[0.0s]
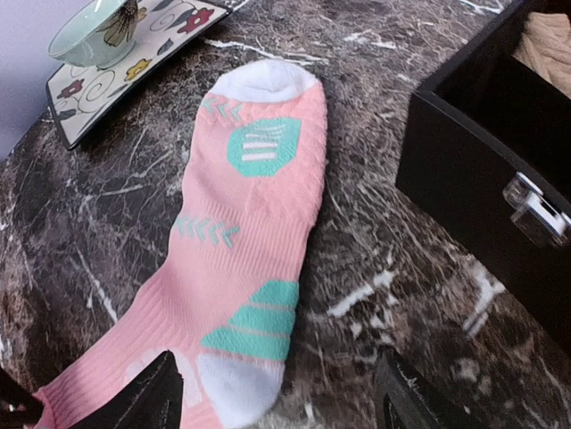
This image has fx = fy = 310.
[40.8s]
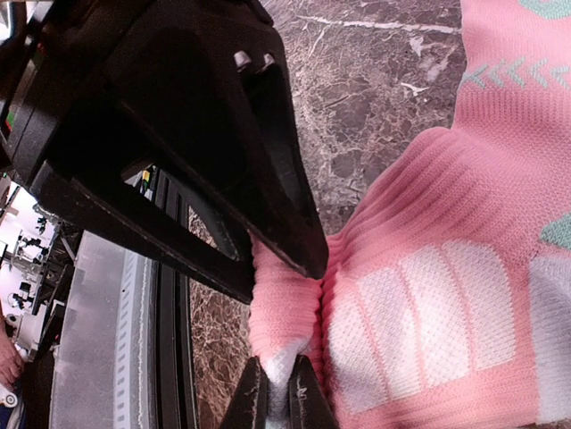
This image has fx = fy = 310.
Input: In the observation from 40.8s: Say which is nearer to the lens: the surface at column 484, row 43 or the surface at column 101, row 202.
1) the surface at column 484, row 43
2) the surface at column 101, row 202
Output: 2)
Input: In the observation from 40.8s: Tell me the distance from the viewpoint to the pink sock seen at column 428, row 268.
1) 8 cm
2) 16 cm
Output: 1)
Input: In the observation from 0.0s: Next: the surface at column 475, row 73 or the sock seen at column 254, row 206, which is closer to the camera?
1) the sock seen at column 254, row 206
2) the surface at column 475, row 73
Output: 2)
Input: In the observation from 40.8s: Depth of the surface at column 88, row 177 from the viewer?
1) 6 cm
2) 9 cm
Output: 1)
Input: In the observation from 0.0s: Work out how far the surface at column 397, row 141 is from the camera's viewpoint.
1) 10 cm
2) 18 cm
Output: 2)
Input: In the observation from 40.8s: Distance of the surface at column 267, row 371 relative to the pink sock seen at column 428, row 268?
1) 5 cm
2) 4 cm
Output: 1)
